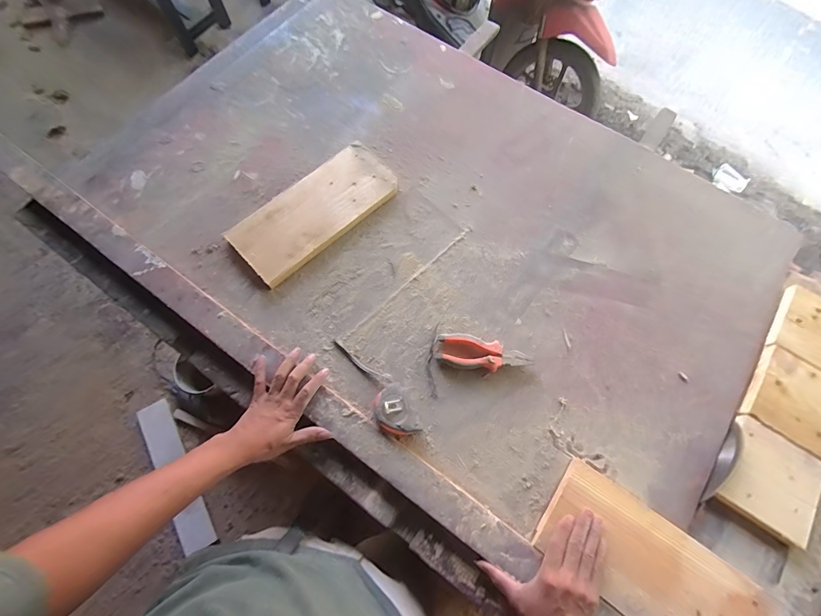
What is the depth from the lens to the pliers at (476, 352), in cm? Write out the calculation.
Opposite edges: (432, 346), (533, 362)
Physical size across the view: about 17.0 cm
Size in the image = sqrt((533 - 432)^2 + (362 - 346)^2) = 102 px
Focal length: about 380 px
Distance = focal length * physical size / size in the image = 380 * 17.0 / 102 = 63.3 cm
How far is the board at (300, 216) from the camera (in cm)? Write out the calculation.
Opposite edges: (247, 264), (380, 161)
Physical size across the view: about 31.5 cm
Size in the image = sqrt((380 - 247)^2 + (264 - 161)^2) = 168 px
Distance = focal length * physical size / size in the image = 380 * 31.5 / 168 = 71.2 cm
